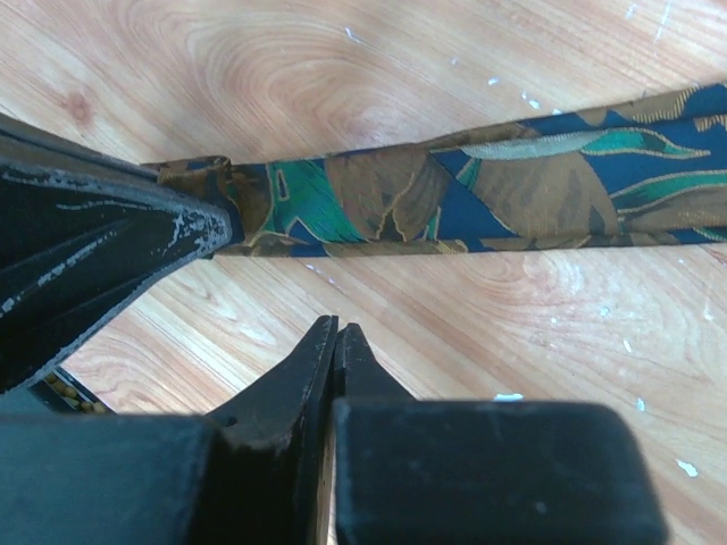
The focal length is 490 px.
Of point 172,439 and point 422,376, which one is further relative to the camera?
point 422,376

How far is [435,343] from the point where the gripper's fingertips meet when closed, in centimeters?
4.9

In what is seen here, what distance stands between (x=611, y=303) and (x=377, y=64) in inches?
4.56

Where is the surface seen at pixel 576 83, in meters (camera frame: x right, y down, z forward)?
(0.069, -0.061, 0.157)

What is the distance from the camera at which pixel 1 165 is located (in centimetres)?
9.6

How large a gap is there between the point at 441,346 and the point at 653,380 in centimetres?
7.2

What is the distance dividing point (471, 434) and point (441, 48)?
0.528ft

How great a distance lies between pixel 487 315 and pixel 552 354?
26mm

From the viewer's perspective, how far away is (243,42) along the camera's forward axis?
0.185 metres

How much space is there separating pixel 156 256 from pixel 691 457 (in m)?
0.188

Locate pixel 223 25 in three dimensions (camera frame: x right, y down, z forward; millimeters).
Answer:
(-54, -96, 186)

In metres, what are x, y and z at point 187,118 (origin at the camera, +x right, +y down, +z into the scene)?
(-0.072, -0.063, 0.196)

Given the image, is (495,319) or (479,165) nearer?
(479,165)

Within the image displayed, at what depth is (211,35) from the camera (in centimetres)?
18.8

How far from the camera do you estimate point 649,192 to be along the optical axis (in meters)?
0.145

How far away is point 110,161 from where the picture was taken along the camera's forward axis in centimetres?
13.3

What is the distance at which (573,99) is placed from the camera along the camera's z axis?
0.519 feet

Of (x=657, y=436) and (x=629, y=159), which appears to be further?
(x=657, y=436)

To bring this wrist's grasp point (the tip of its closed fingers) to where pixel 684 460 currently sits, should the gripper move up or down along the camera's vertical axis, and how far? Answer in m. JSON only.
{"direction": "down", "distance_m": 0.047}

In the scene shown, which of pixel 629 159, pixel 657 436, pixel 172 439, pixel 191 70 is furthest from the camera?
pixel 191 70

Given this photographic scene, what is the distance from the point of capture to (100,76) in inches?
8.04

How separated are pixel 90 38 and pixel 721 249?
0.826ft

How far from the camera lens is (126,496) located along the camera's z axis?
30 millimetres

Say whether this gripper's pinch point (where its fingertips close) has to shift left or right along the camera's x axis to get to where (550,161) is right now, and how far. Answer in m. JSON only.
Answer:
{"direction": "right", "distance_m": 0.065}

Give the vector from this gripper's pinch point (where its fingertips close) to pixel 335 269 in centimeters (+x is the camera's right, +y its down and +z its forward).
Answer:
(-0.3, -1.8, 4.0)

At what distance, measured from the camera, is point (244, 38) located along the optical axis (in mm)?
184

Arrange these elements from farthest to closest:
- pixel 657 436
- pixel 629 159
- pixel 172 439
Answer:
pixel 657 436 → pixel 629 159 → pixel 172 439
